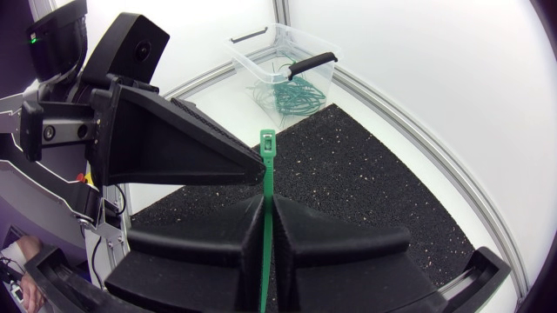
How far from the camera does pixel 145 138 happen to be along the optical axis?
9.4 cm

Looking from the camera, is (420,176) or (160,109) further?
(420,176)

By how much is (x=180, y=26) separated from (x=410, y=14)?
621 millimetres

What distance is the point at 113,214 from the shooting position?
0.32m

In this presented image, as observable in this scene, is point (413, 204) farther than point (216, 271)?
Yes

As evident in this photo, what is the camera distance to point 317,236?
0.04 m

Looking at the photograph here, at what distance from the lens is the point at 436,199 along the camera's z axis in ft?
0.95

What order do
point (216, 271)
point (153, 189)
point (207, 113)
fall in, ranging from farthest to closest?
1. point (207, 113)
2. point (153, 189)
3. point (216, 271)

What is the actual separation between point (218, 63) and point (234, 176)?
0.66 meters

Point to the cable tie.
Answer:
[267, 161]

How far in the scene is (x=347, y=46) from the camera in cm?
48.2

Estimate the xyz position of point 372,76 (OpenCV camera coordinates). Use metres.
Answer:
(0.281, -0.194, 0.466)

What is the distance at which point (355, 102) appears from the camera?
0.51m

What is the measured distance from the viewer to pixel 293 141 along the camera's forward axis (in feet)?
1.43

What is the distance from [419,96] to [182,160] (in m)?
0.49

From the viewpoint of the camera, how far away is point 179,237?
0.125 ft

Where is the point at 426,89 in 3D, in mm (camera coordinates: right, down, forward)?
(351, -128, 331)
